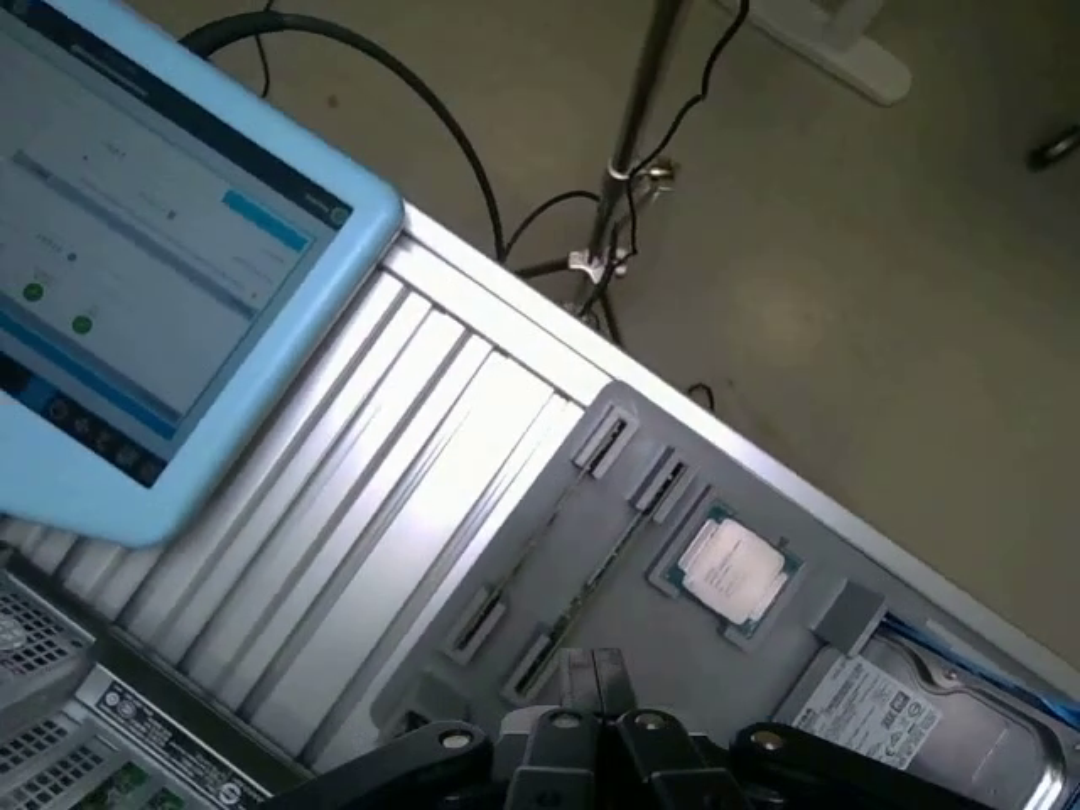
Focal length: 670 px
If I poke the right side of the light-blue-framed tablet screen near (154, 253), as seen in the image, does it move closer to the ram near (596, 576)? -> No.
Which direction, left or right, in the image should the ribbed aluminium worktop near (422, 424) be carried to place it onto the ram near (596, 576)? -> Right.
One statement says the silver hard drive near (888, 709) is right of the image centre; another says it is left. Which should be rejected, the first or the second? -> The second.
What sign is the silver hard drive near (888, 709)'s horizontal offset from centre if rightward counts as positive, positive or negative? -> Positive.
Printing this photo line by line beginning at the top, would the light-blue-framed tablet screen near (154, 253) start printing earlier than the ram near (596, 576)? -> Yes.
